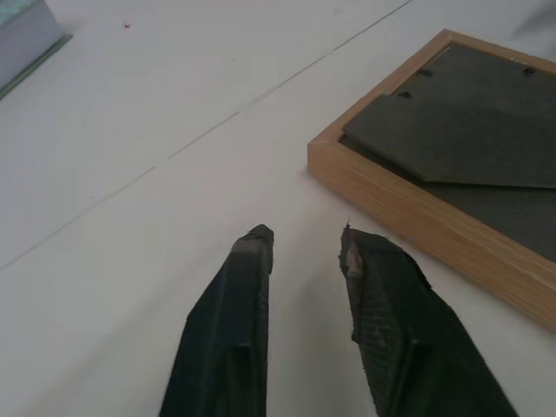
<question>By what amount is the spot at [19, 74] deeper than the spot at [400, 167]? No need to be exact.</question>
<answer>About 0.10 m</answer>
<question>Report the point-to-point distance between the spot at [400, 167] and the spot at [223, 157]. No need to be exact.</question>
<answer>About 0.09 m</answer>
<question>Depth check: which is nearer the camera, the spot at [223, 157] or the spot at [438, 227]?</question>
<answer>The spot at [438, 227]</answer>
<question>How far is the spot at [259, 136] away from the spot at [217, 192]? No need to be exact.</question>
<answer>About 0.04 m</answer>
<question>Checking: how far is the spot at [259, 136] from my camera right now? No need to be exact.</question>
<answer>About 0.19 m</answer>
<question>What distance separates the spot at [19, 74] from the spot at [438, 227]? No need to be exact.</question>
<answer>About 0.29 m</answer>
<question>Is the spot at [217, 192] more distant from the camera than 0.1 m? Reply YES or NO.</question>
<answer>YES</answer>
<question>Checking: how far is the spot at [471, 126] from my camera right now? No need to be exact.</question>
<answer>About 0.15 m</answer>
